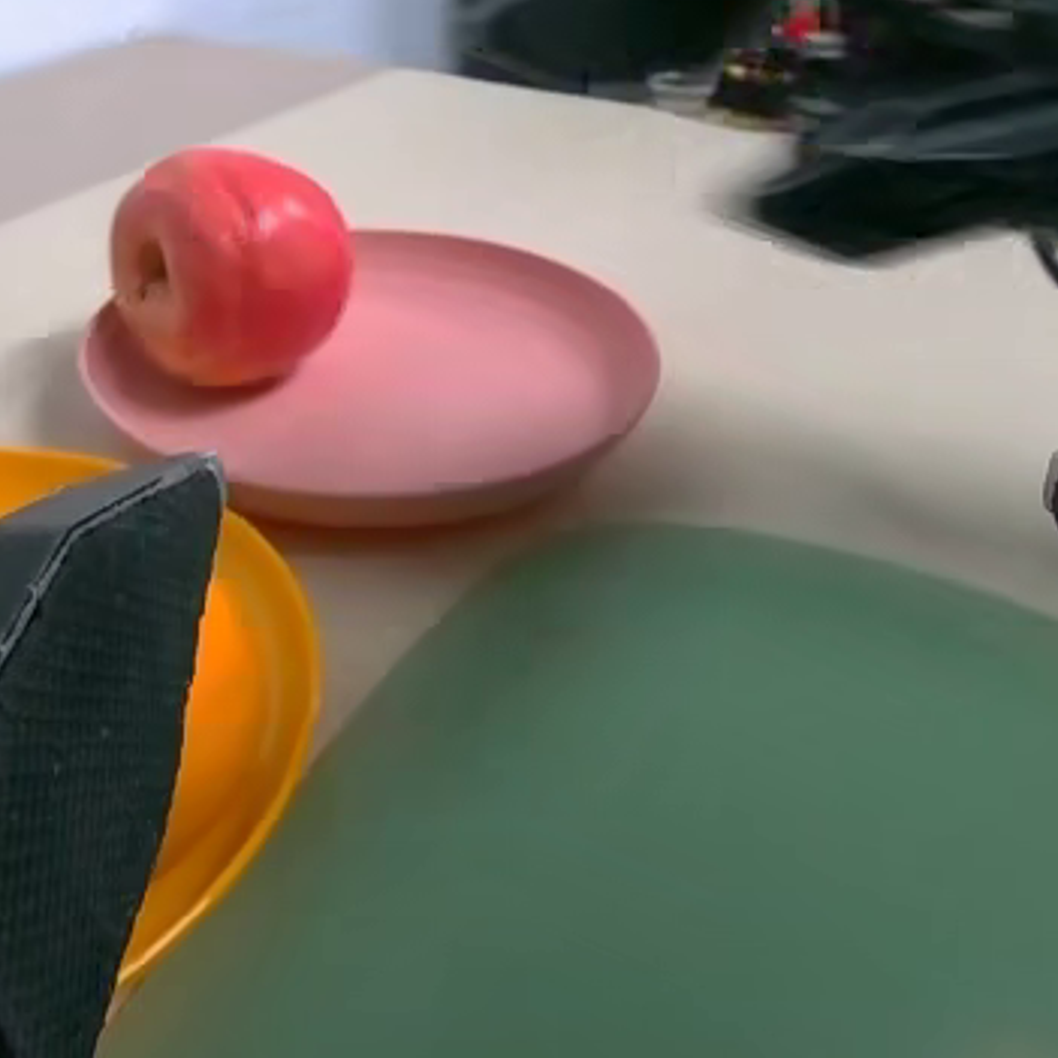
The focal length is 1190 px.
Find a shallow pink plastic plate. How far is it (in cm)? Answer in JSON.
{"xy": [480, 372], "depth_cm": 42.0}
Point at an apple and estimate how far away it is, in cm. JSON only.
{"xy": [224, 236], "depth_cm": 35.4}
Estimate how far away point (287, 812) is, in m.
0.244
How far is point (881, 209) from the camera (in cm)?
18.3
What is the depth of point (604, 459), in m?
0.381
